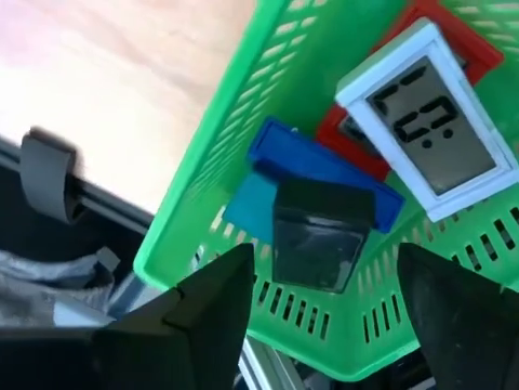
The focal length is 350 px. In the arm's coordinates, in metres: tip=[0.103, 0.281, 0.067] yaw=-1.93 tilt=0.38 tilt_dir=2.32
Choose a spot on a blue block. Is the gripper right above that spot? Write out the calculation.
Blue block: pixel (283, 155)
Spot straight below the gripper: (334, 204)
Error right in the image ≈ -0.021 m
Error up in the image ≈ 0.010 m
Image right, in the arm's axes = (cos(yaw), sin(yaw)) = (cos(-1.93), sin(-1.93)) = (-0.352, -0.936)
Image up, in the arm's axes = (-sin(yaw), cos(yaw)) = (0.936, -0.352)
Move = error right × image right + error up × image up = -0.021 × (-0.352, -0.936) + 0.010 × (0.936, -0.352) = (0.017, 0.016) m
New position = tip + move = (0.103, 0.281) + (0.017, 0.016) = (0.120, 0.297) m
Distance to move = √(0.017² + 0.016²) = 0.023 m
Lined up (within 0.02 m)? 0.023 ≥ 0.02, so no
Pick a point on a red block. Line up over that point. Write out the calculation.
Red block: pixel (480, 55)
Spot straight below the gripper: (334, 204)
Error right in the image ≈ 0.043 m
Error up in the image ≈ 0.044 m
Image right, in the arm's axes = (cos(yaw), sin(yaw)) = (cos(-1.93), sin(-1.93)) = (-0.352, -0.936)
Image up, in the arm's axes = (-sin(yaw), cos(yaw)) = (0.936, -0.352)
Move = error right × image right + error up × image up = 0.043 × (-0.352, -0.936) + 0.044 × (0.936, -0.352) = (0.026, -0.056) m
New position = tip + move = (0.103, 0.281) + (0.026, -0.056) = (0.129, 0.225) m
Distance to move = √(0.026² + (-0.056)²) = 0.062 m
Lined up before the move (within 0.02 m)? 0.062 ≥ 0.02, so no
